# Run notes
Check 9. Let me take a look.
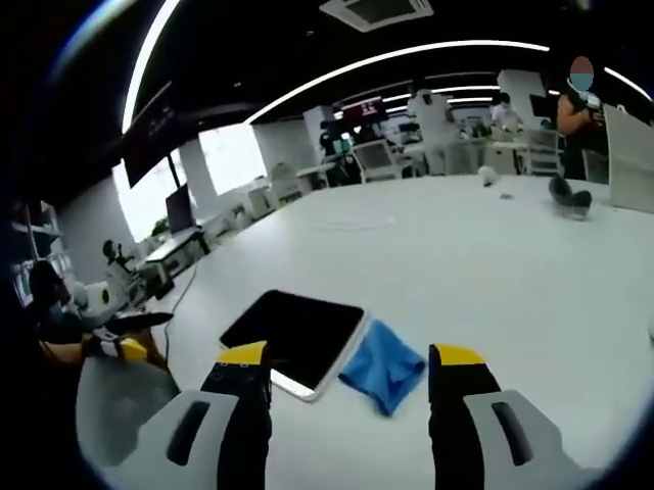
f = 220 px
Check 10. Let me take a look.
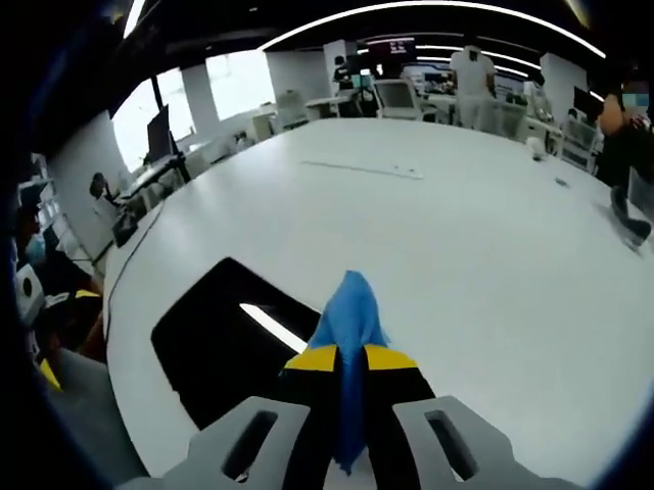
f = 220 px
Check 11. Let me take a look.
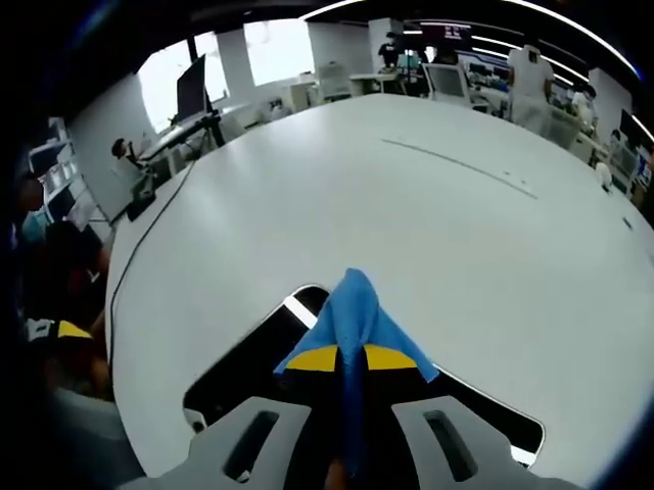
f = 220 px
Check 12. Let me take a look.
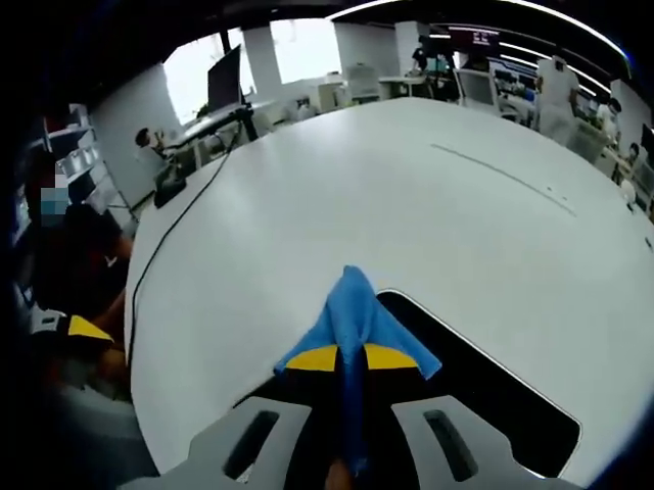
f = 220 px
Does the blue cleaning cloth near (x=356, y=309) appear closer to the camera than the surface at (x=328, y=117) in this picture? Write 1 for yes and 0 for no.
1
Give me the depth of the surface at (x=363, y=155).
13.2 in.
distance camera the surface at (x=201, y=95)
103.6 in.
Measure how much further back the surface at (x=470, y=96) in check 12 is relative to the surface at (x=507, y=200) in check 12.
39.9 in.
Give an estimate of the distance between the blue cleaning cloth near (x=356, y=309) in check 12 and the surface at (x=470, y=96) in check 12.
80.4 in.
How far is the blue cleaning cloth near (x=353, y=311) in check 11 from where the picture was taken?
4.7 in.
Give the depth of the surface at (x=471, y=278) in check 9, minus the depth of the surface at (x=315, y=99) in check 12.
-134.9 in.
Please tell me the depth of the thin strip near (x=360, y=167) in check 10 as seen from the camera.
16.5 in.
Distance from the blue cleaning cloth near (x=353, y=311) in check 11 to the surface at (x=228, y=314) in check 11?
4.4 in.
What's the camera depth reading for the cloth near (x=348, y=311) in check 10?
4.9 in.
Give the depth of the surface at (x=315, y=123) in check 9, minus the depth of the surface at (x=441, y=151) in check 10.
201.2 in.
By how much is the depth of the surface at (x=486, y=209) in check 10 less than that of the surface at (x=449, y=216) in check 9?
10.3 in.
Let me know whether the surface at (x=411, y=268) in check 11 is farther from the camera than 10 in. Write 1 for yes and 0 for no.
0
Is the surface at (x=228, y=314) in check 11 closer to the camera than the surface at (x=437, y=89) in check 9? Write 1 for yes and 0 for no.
1
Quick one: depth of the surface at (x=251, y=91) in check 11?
133.2 in.
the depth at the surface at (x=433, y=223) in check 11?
8.1 in.
